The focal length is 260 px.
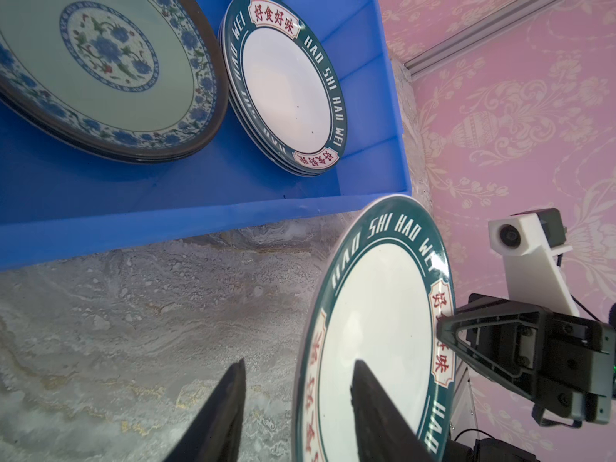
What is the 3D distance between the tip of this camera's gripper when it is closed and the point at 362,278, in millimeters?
71

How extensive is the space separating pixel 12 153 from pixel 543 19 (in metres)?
0.869

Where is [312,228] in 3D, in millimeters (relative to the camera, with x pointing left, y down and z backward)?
(-5, -3, -325)

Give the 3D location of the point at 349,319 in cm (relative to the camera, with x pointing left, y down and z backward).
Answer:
(-2.2, 4.6, -14.5)

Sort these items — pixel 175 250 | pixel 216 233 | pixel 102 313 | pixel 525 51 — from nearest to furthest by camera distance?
pixel 102 313, pixel 175 250, pixel 216 233, pixel 525 51

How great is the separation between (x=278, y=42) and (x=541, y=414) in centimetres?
40.3

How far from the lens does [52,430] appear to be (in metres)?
0.142

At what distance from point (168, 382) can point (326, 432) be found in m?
0.129

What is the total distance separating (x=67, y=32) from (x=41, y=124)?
0.204 ft

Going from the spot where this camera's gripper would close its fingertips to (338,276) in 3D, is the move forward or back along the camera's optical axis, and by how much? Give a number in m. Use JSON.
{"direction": "forward", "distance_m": 0.028}

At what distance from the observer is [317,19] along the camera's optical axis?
318mm

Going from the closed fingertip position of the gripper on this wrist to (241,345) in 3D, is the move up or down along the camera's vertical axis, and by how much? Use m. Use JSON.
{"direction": "down", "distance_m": 0.047}

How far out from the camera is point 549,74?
1.835 ft

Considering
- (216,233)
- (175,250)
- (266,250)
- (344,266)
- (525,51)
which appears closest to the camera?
(344,266)

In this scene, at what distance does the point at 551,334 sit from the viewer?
0.210m

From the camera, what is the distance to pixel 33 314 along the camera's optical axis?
0.141 metres

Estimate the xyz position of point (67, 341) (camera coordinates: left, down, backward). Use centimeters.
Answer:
(14.4, 6.1, -15.0)

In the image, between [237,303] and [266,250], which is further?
[266,250]

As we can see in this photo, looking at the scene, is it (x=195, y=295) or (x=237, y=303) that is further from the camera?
(x=237, y=303)

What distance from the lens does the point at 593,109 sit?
52.6 cm

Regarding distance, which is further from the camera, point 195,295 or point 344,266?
point 195,295

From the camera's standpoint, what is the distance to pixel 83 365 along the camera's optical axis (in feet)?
0.506

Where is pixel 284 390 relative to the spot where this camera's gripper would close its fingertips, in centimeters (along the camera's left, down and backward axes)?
(2.0, 10.2, -16.9)

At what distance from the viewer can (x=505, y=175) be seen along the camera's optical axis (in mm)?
624

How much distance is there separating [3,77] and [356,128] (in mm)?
315

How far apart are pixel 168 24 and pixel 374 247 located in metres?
0.223

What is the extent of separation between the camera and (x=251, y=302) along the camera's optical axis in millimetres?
247
